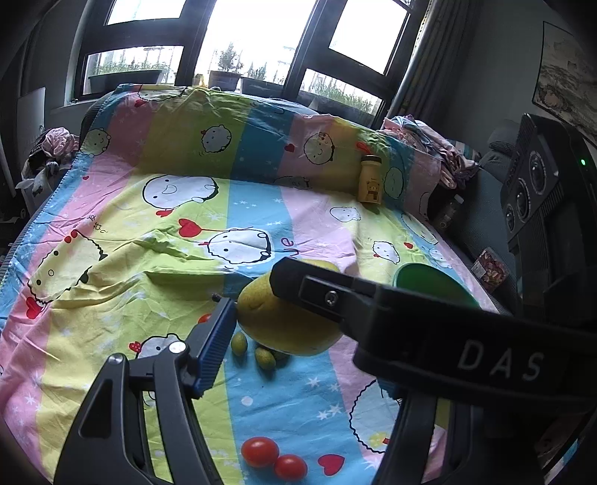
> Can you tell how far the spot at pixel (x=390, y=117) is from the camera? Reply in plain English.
Roughly 112.0 centimetres from the viewpoint.
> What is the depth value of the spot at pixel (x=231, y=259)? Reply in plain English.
Its depth is about 30.2 centimetres.
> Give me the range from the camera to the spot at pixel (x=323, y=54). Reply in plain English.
I'd estimate 92.7 centimetres.
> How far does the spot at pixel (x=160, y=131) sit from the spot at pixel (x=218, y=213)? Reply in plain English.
I'd say 29.7 centimetres.
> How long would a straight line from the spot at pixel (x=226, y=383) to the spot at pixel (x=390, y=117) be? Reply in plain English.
It's about 141.9 centimetres.
